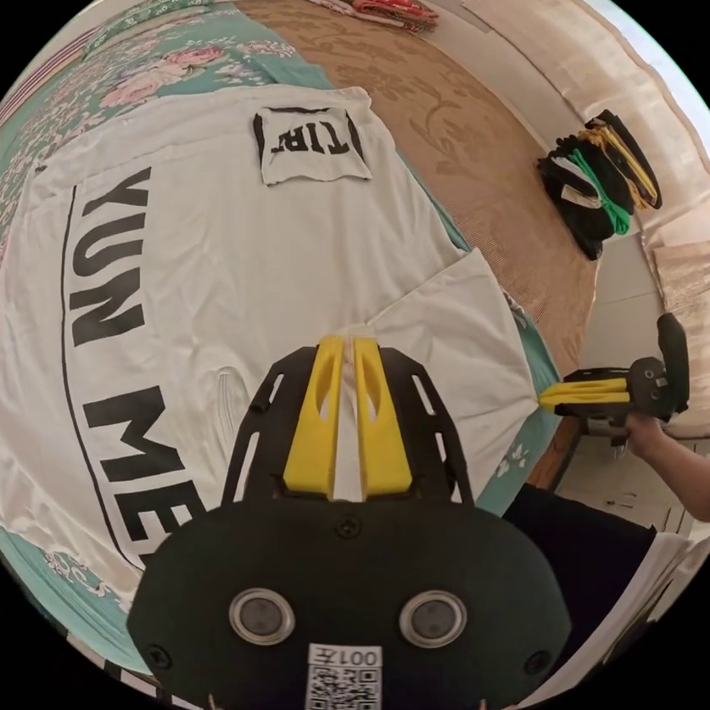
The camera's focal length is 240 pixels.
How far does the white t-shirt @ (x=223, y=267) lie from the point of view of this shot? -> 7.8 inches
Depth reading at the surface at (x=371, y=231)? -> 10.2 inches
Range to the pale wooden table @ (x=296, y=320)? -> I can't see the pale wooden table here.
